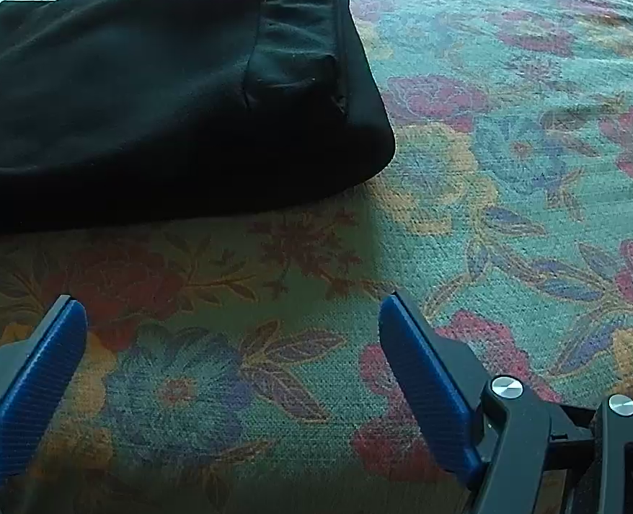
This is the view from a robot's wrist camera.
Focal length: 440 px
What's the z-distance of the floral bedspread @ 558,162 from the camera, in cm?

21.5 cm.

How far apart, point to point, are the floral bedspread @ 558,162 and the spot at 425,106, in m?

0.085 m.

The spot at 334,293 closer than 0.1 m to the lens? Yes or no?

No.

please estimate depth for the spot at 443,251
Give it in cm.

19.0 cm.

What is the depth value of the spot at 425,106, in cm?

24.0 cm.

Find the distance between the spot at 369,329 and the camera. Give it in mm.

172 mm.

